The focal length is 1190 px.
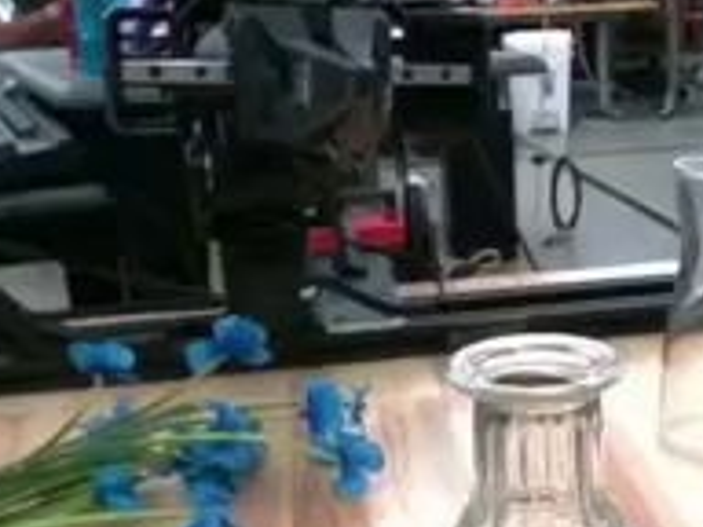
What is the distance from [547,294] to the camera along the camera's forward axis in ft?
2.793

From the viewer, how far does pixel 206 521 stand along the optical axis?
0.531m

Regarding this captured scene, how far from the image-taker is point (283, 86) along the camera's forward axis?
0.562m

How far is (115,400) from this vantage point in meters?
0.744

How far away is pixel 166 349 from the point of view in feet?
2.550

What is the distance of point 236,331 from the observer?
0.723m

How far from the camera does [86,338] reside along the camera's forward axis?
79.8 cm
